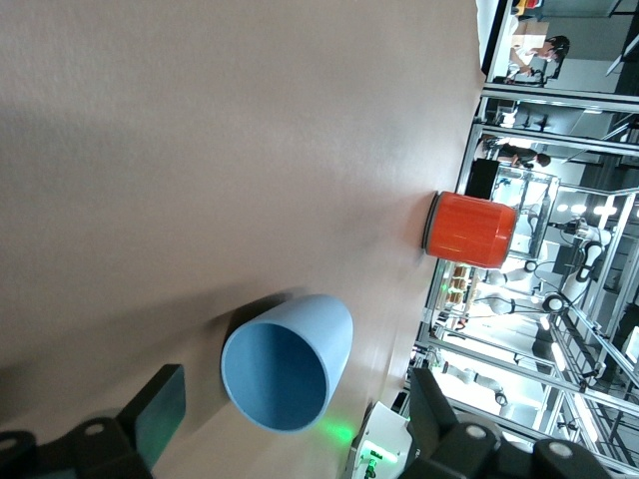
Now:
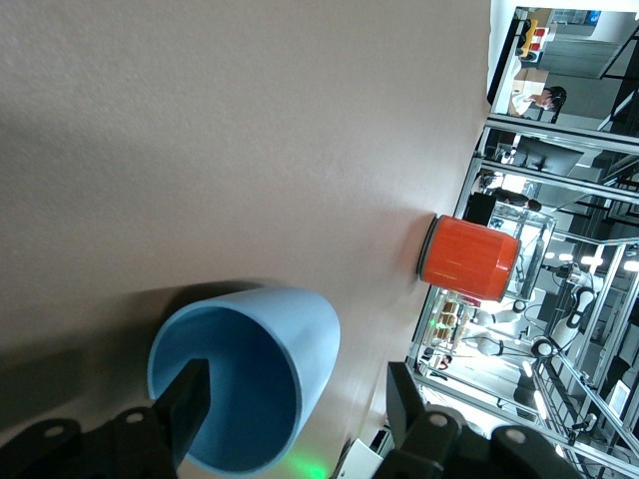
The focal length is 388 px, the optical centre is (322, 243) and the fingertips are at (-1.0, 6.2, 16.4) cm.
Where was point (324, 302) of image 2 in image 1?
[340, 304]
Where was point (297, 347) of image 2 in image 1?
[322, 344]
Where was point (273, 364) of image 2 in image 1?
[304, 354]
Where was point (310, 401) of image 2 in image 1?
[335, 379]
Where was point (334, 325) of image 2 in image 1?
[348, 321]
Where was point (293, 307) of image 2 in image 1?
[316, 313]
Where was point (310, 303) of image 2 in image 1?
[328, 307]
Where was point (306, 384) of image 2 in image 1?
[331, 369]
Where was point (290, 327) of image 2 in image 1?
[317, 332]
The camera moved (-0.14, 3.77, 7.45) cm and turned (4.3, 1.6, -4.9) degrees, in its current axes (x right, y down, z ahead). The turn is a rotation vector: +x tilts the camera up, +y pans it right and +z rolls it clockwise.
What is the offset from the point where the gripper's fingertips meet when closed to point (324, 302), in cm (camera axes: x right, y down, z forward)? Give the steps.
Same point in image 1: (340, 304)
Lens distortion: small
Corrected for the turn = (340, 304) rotated by (-4.3, -1.6, 4.9) degrees = (323, 335)
Disparity in y = 335 - 302 = 33 px
Pixels from centre = 335 - 243 = 92 px
Depth = (focal length · move down - pixels from centre · move ahead) / disparity = (388 · 3.77 - 92 · 7.45) / 33 = (1462.76 - 685.4) / 33 = 777.36 / 33 = 23.6 cm
Right of the camera = (x - centre x) · depth / focal length = (324 - 322) · 23.6 / 388 = 0.1 cm
Down from the camera = (y - centre y) · depth / focal length = (302 - 243) · 23.6 / 388 = 3.6 cm
From the fingertips = (right, down, depth) - fingertips = (0.1, 3.6, 23.6) - (-1.0, 6.2, 16.4) = (1.1, -2.6, 7.2) cm
Between the fingers? no
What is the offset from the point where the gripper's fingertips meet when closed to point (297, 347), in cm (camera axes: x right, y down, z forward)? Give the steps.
Same point in image 1: (322, 344)
Lens distortion: small
Corrected for the turn = (322, 344) rotated by (-4.3, -1.6, 4.9) degrees = (301, 375)
Disparity in y = 375 - 347 = 28 px
Pixels from centre = 375 - 243 = 132 px
Depth = (focal length · move down - pixels from centre · move ahead) / disparity = (388 · 3.77 - 132 · 7.45) / 28 = (1462.76 - 983.4) / 28 = 479.36 / 28 = 17.1 cm
Right of the camera = (x - centre x) · depth / focal length = (297 - 322) · 17.1 / 388 = -1.1 cm
Down from the camera = (y - centre y) · depth / focal length = (347 - 243) · 17.1 / 388 = 4.6 cm
From the fingertips = (right, down, depth) - fingertips = (-1.1, 4.6, 17.1) - (-1.0, 6.2, 16.4) = (-0.1, -1.6, 0.7) cm
Between the fingers? maybe
